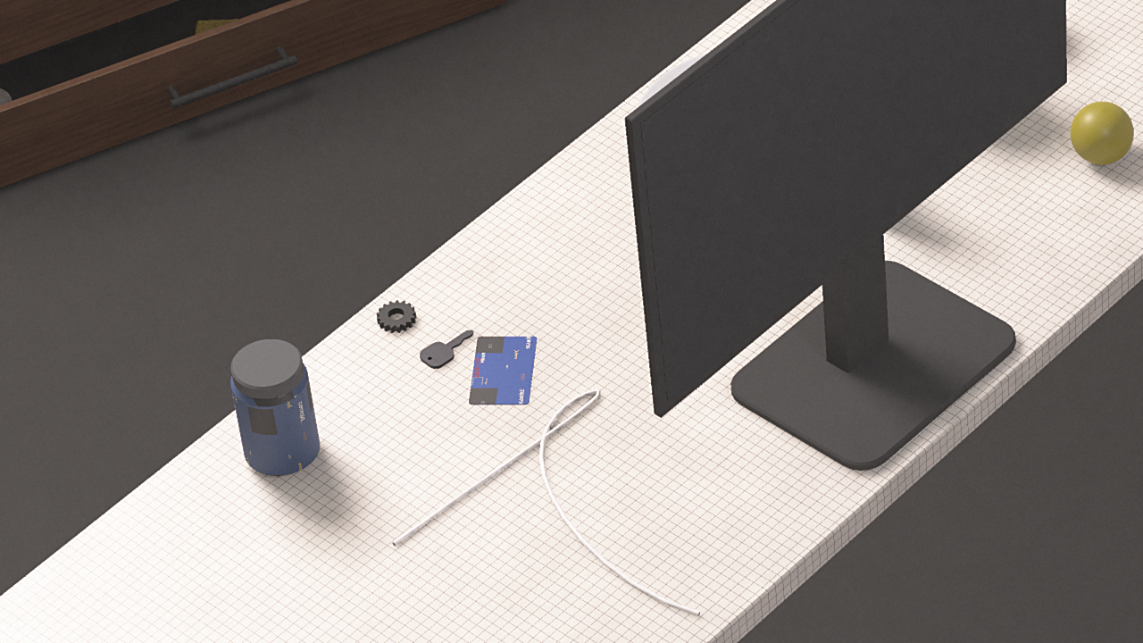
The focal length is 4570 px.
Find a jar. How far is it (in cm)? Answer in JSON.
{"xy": [274, 407], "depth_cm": 393.1}
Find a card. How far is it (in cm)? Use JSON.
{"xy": [503, 370], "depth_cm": 406.8}
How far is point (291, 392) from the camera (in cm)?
393.5
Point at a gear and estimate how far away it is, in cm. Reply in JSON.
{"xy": [395, 310], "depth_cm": 413.0}
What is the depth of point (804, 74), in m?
3.725
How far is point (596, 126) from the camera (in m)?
4.294
